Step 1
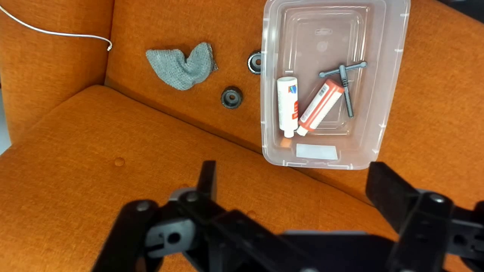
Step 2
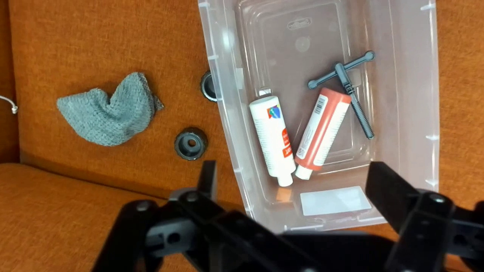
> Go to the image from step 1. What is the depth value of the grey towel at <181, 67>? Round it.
72 centimetres
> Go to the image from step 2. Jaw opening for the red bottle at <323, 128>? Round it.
5 centimetres
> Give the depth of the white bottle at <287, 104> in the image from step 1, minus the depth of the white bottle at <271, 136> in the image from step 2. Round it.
25 centimetres
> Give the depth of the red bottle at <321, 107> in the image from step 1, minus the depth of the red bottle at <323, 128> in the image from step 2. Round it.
26 centimetres
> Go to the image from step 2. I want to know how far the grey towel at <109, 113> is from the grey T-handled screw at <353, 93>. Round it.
42 centimetres
